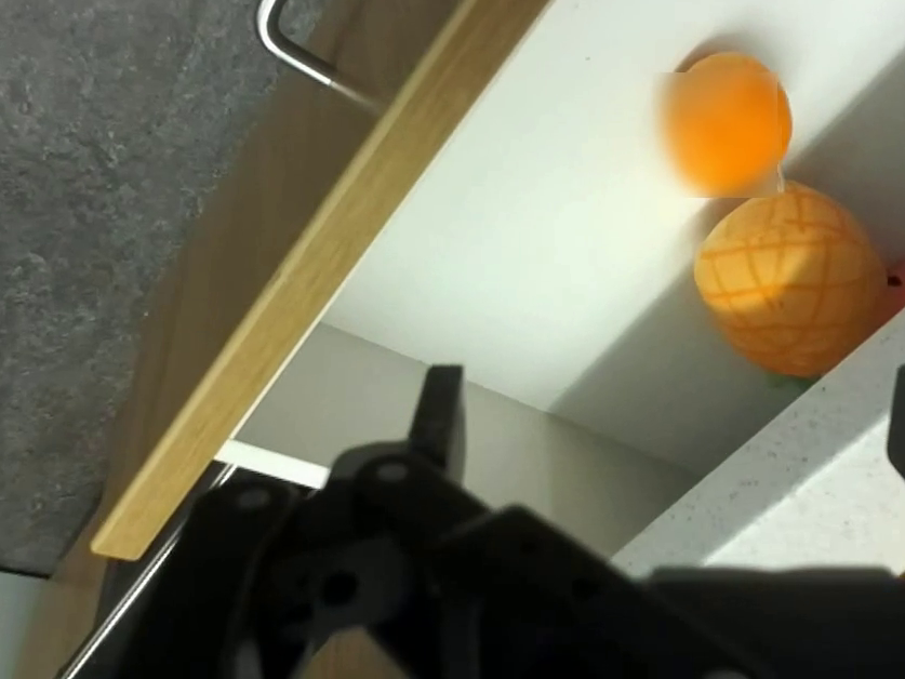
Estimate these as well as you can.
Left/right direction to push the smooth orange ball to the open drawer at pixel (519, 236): left.
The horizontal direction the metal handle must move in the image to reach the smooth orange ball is right.
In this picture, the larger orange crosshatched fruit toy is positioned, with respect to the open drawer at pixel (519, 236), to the right.
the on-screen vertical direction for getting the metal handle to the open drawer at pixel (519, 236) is down
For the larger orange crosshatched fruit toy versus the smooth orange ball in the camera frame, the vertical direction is down.
